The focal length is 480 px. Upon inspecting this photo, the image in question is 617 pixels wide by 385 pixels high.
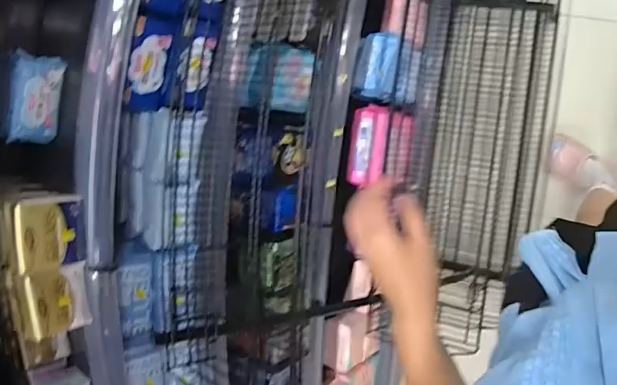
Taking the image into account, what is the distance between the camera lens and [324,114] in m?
1.06

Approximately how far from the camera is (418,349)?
0.43 meters

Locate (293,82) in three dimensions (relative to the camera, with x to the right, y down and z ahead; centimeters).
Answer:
(-3.8, -22.6, 99.9)

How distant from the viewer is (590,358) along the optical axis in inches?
10.04

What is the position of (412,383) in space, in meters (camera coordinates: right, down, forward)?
(0.087, 0.181, 0.425)

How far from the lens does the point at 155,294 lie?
0.79m

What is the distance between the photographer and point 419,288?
433 millimetres

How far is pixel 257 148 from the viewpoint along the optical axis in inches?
38.65

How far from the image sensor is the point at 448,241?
1.21 m

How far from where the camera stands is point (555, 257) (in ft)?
1.55

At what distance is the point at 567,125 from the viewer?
3.852ft

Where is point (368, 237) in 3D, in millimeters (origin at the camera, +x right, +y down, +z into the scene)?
(56, 42, 456)
